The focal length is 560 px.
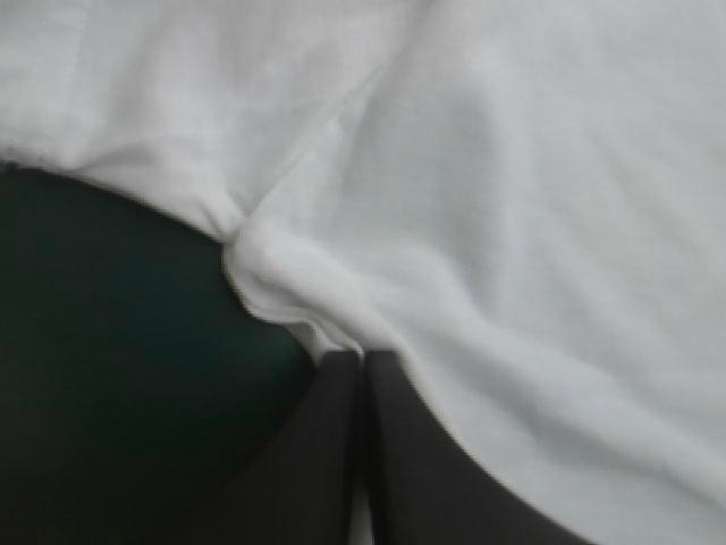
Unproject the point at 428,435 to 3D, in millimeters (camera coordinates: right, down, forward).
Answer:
(10, 28, 84)

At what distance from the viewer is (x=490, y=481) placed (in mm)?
72

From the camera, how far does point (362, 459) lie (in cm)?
11.5

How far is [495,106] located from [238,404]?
8.9 centimetres

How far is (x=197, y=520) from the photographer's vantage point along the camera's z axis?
62mm

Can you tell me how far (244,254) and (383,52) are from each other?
0.06 meters

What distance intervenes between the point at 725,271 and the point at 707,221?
0.54 inches

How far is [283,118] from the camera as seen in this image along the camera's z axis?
0.12 m

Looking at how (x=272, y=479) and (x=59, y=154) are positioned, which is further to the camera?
(x=59, y=154)

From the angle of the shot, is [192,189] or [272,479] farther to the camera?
[192,189]

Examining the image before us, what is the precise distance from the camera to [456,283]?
0.423ft

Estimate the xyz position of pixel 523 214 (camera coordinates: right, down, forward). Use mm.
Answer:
(40, -7, 135)

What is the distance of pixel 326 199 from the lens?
125 mm

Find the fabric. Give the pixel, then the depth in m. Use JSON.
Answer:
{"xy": [509, 216], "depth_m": 0.133}

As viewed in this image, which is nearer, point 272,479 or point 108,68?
point 272,479

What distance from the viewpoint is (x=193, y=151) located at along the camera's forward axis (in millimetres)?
118

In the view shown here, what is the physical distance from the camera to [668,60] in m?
0.15

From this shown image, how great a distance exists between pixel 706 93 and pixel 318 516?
15.2 centimetres
